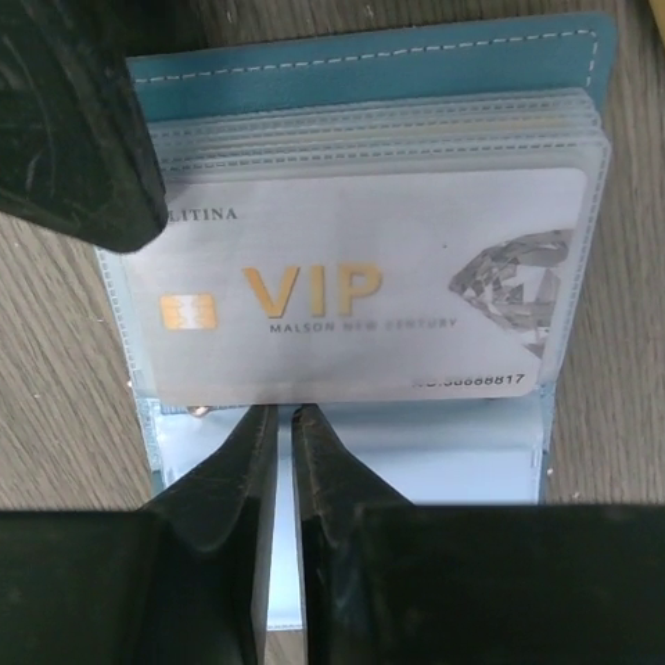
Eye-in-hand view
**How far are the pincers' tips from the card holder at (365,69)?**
Straight-line range from the fingertips to the card holder at (365,69): 8.0 cm.

